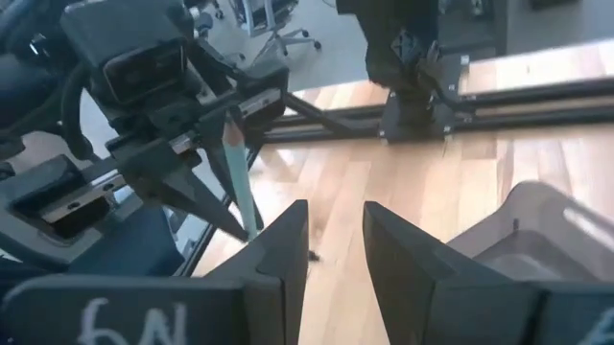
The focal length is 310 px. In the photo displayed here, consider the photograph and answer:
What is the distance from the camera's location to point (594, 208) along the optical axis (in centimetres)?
35.7

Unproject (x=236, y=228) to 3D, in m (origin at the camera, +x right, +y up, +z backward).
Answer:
(-0.040, -0.033, -0.181)

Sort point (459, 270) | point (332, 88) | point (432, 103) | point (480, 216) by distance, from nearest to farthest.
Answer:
point (459, 270) < point (480, 216) < point (432, 103) < point (332, 88)

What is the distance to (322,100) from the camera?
0.753m

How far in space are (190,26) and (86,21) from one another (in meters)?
0.049

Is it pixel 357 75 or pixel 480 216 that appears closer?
pixel 480 216

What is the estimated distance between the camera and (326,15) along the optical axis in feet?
10.478

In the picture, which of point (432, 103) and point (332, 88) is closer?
point (432, 103)

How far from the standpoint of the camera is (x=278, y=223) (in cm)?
8.4

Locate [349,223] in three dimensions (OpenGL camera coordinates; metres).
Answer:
(0.071, -0.082, -0.488)

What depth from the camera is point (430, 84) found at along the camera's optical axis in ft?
1.574

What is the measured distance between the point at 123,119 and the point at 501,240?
41.7cm

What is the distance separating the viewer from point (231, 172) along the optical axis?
0.195 m

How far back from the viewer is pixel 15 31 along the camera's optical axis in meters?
0.187

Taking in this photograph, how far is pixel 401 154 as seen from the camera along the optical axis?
0.536 meters

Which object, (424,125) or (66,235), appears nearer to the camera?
(66,235)

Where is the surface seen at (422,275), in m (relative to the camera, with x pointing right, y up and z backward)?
(0.024, -0.021, -0.062)

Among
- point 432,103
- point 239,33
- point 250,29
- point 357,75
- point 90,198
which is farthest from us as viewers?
point 239,33

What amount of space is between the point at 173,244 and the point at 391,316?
4.027ft

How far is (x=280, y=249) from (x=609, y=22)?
238.7cm

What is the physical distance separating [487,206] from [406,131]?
7.17 inches

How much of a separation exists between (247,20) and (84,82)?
2.829 m

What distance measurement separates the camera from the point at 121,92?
0.167 metres
